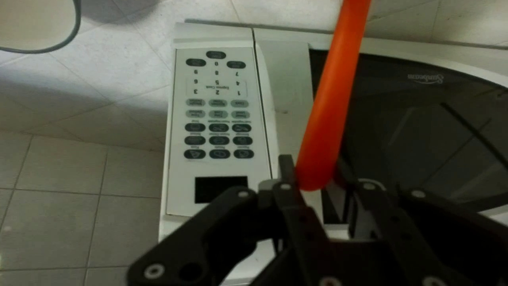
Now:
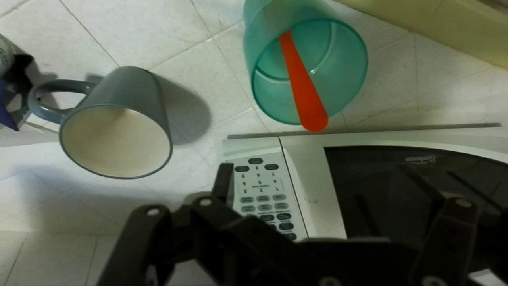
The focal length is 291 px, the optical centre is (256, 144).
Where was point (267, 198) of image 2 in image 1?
[224, 104]
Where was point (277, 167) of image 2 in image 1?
[243, 65]
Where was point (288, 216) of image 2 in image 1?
[247, 128]
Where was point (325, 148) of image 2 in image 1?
[311, 50]
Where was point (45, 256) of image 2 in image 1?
out of view
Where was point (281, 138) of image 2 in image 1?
[255, 30]
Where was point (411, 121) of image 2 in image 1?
[423, 32]
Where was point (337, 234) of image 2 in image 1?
hidden
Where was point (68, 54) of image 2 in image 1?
out of view
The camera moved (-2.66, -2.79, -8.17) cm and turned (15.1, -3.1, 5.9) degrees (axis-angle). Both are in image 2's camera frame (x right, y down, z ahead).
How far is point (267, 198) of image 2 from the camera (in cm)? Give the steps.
Same point in image 1: (224, 104)
Lens distortion: small
Corrected for the turn = (224, 104) rotated by (-15.1, 3.1, -5.9) degrees = (240, 184)
Disparity in x = 240 - 267 = -27 px
Pixels from centre = 240 - 256 = -16 px
Depth = (focal length · move right - pixels from centre · move ahead) / disparity = (291 · (-2.66) - (-16) · (-8.17)) / (-27) = (-774.06 - 130.72) / (-27) = -904.78 / (-27) = 33.5 cm
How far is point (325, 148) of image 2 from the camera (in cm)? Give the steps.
Same point in image 1: (311, 50)
Lens distortion: small
Corrected for the turn = (311, 50) rotated by (-15.1, 3.1, -5.9) degrees = (319, 123)
Disparity in y = 123 - 148 = -25 px
Pixels from centre = 123 - 144 = -21 px
Depth = (focal length · move down - pixels from centre · move ahead) / disparity = (291 · (-2.79) - (-21) · (-8.17)) / (-25) = (-811.89 - 171.57) / (-25) = -983.46 / (-25) = 39.3 cm
